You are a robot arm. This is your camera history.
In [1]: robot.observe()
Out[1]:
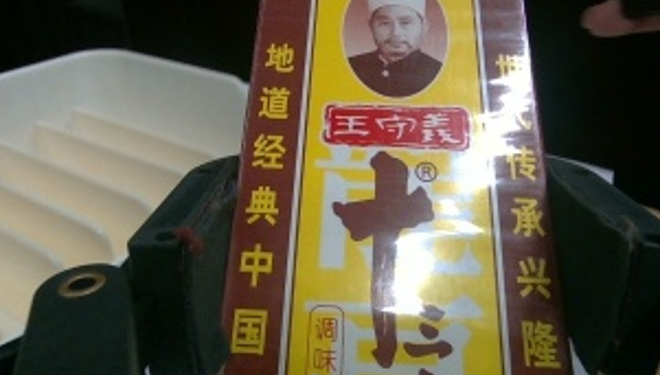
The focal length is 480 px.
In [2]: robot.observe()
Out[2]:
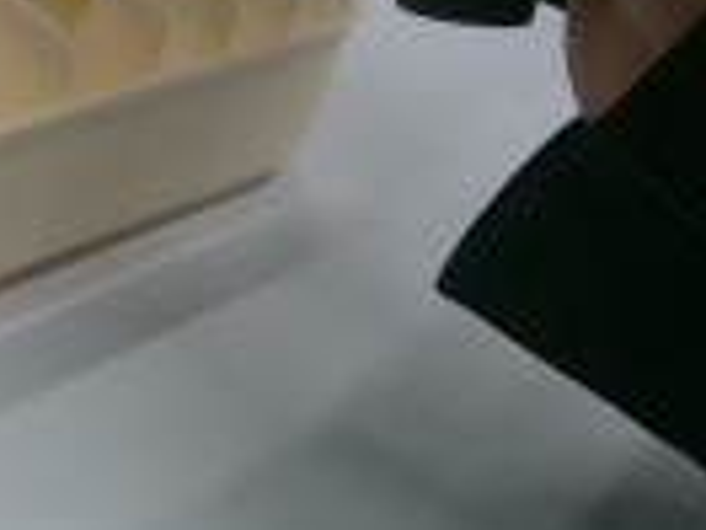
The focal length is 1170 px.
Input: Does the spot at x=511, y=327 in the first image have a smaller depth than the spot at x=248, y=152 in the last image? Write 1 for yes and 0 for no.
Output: 1
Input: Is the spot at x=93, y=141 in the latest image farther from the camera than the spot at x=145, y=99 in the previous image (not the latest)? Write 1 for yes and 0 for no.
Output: 0
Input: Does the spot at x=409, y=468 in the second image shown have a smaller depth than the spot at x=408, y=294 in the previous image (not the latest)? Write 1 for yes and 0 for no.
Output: 0
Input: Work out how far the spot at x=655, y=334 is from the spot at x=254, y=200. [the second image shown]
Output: 16.8cm
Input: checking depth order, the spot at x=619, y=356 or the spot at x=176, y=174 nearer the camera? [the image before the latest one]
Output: The spot at x=619, y=356
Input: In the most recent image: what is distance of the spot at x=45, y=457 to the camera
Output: 22.4cm
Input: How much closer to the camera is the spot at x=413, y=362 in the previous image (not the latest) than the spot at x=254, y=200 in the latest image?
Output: 25.7cm
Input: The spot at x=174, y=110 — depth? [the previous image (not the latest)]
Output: 31.2cm
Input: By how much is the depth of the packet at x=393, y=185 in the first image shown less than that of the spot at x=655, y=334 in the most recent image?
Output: 9.6cm
